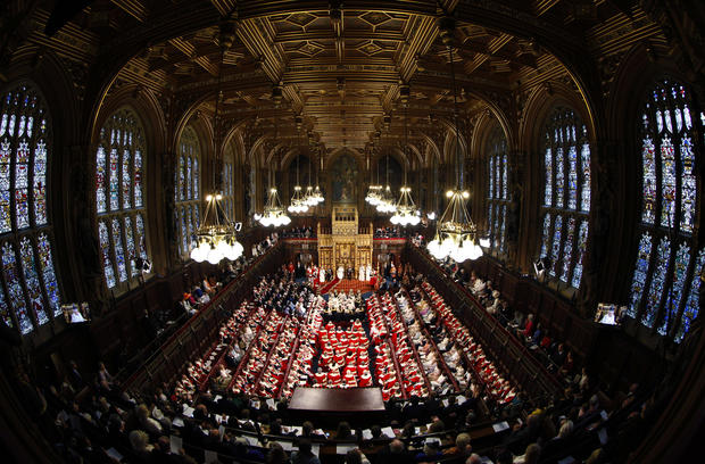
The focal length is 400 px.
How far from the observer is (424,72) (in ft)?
36.3

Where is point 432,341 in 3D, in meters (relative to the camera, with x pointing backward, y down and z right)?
(-14.40, 3.94, 2.88)

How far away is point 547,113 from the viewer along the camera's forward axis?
12.6m

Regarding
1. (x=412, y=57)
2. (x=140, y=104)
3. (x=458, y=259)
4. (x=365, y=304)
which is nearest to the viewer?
(x=458, y=259)

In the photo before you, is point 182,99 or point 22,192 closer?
point 22,192

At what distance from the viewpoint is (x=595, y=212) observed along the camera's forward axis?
31.2ft

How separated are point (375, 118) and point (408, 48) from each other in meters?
10.6

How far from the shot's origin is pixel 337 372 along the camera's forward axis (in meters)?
13.4

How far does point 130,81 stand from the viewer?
36.2 feet

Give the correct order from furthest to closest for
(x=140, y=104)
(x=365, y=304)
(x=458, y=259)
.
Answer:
(x=365, y=304) > (x=140, y=104) > (x=458, y=259)

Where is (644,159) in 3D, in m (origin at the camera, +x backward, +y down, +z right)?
(-9.05, -1.63, 6.59)

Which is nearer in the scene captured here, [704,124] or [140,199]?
[704,124]

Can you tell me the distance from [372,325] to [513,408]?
9501 mm

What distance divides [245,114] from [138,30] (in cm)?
858

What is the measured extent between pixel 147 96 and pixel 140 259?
5.09 m

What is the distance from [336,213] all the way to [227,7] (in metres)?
22.3

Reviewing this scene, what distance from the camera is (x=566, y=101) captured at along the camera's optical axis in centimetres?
1109

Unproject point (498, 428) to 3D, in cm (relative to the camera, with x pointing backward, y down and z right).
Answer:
(-766, 375, 279)

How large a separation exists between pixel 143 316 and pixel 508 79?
533 inches

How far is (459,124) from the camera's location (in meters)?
17.9

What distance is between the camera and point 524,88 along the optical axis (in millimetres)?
12305

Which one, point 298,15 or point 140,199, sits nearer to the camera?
point 298,15

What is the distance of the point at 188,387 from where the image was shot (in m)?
10.9
